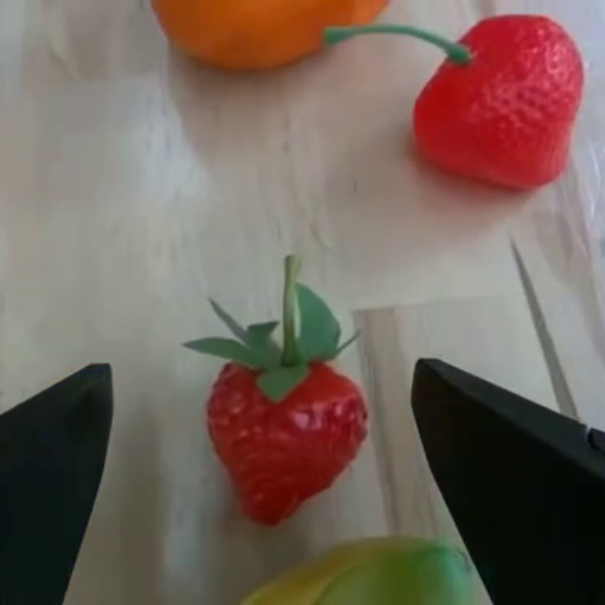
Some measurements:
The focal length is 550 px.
<question>If pixel rows were numbered from the bottom of the photo upward, which of the green leafy cap at (251, 350) or the green pear at (382, 570) would sit on a lower-numbered row?</question>
<answer>the green pear</answer>
<question>Which direction, left or right, should a viewer glance to move from the green leafy cap at (251, 350) over to the green pear at (382, 570) in this picture?</question>
<answer>right</answer>
<question>Taking image rows numbered from the top, is the row of the strawberry at (288, 414) minus the row of the green pear at (382, 570) negative or positive?</question>
<answer>negative</answer>
<question>Which edge of the image, left or right, should be trimmed inward to remove the green pear at (382, 570) while keeping the strawberry at (288, 414)?</question>
<answer>right</answer>
